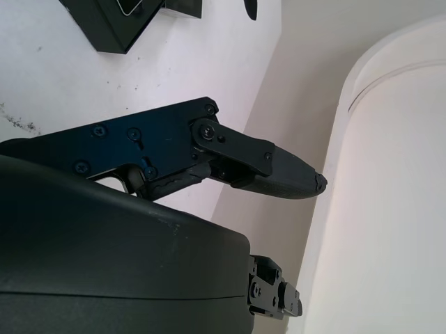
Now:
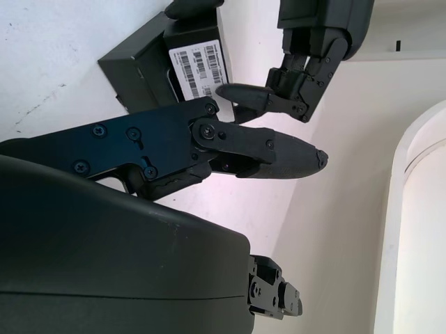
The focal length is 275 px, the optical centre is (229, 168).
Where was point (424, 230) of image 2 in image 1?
[360, 156]
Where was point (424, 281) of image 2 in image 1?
[353, 197]
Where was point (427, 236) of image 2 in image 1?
[361, 160]
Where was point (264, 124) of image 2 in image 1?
[214, 48]
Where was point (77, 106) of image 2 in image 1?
out of view
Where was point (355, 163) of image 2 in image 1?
[308, 96]
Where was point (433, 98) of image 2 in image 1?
[384, 34]
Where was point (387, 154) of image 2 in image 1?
[338, 88]
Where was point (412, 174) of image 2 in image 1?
[357, 107]
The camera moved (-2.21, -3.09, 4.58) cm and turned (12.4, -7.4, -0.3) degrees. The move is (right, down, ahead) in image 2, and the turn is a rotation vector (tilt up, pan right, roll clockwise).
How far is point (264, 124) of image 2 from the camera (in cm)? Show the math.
In image 1: (214, 48)
Lens distortion: small
Corrected for the turn = (214, 48) rotated by (-12.4, 7.4, 0.3) degrees = (250, 114)
Shift in x = 250 - 264 = -14 px
Pixels from centre = 250 - 229 = 21 px
Depth = (focal length * move right - pixels from centre * move ahead) / shift = (275 * (-2.21) - 21 * 4.58) / (-14) = (-607.75 - 96.18) / (-14) = -703.93 / (-14) = 50.3 cm
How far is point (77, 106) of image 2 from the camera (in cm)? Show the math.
In image 1: out of view, so can't triangulate
Estimated depth ~ 19.2 cm
